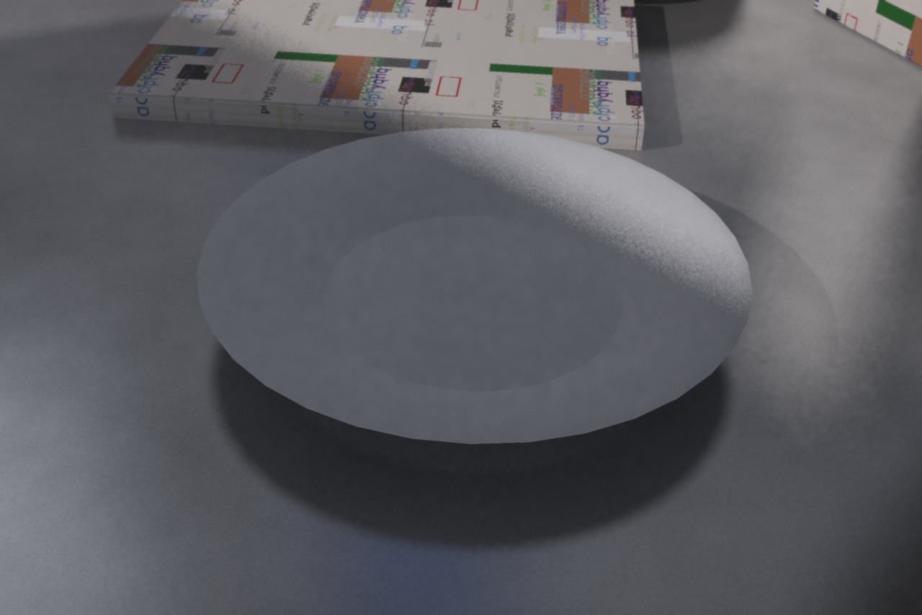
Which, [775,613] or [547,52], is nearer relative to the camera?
[775,613]

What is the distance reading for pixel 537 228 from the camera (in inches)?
13.19

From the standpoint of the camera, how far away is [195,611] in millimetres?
224

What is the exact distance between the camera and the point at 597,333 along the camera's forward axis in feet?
0.964

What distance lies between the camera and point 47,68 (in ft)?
1.404

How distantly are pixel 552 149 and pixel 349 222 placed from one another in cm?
7.0

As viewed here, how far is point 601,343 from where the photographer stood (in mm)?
290

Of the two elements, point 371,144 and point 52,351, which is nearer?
point 52,351

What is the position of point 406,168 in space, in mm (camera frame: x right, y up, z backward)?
(-17, 43, -346)

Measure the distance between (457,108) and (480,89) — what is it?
0.017 metres

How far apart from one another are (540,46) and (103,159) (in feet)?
0.557

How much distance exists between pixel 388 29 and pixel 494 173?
4.86 inches

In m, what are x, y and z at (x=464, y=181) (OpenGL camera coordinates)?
(0.001, 0.039, -0.345)

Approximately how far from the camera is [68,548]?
0.237m

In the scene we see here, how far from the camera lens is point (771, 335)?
0.301 metres

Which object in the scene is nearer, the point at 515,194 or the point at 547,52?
the point at 515,194

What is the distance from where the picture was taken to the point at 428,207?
0.340 meters
